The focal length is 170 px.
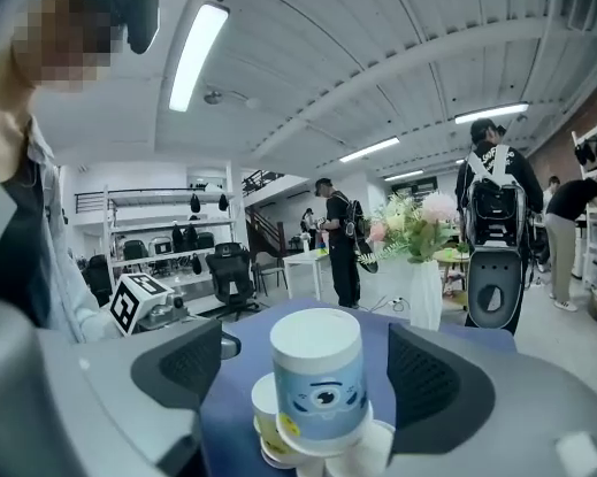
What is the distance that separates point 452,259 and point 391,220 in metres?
1.461

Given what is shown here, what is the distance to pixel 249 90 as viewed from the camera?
68.53 inches

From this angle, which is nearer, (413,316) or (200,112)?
(413,316)

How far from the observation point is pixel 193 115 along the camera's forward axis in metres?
1.951

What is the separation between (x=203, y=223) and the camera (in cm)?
242.2

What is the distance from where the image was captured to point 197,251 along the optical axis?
7.550 ft

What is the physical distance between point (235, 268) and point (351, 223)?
145.3 centimetres

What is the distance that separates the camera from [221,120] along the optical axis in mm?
2209

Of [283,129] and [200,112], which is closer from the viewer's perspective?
[200,112]

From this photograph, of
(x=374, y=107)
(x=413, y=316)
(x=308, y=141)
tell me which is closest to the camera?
(x=413, y=316)

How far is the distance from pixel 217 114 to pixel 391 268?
454.6 centimetres

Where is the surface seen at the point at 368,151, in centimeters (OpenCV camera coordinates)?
(130.9, -164.7, 293.3)

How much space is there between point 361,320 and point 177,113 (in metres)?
2.996

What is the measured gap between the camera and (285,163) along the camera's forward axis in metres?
4.179

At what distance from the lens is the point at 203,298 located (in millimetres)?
2791

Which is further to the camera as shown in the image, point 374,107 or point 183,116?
point 374,107

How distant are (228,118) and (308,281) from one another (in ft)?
11.272

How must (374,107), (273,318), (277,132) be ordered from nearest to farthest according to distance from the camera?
(273,318), (374,107), (277,132)

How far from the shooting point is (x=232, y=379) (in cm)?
31.7

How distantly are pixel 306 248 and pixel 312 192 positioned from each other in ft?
11.058

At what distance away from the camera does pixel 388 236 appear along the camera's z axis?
336 millimetres

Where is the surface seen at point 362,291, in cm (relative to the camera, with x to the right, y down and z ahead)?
(107.6, 88.8, 273.9)

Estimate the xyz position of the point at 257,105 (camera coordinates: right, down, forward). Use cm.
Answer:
(-48.4, -153.4, 169.6)
